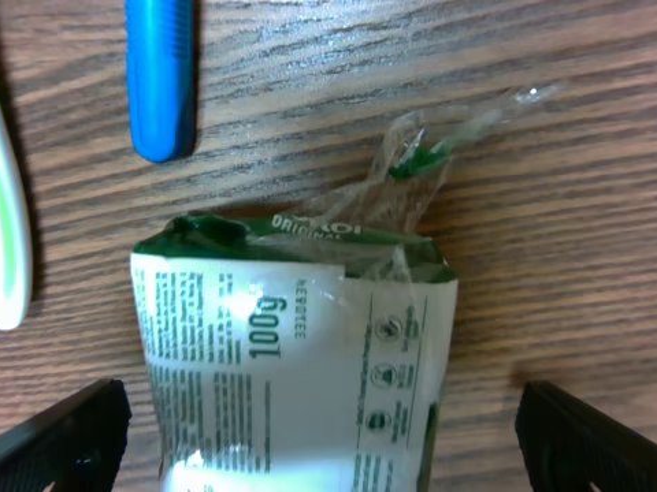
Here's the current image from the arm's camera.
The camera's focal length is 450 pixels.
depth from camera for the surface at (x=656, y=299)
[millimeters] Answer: ~99 mm.
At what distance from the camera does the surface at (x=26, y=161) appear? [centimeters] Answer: ~9.4 cm.
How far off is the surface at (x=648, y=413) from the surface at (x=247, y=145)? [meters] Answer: ~0.111 m.
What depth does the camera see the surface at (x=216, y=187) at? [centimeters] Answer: ~9.5 cm.
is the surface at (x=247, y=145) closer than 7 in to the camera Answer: Yep.
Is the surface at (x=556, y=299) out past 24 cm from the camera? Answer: Nope.
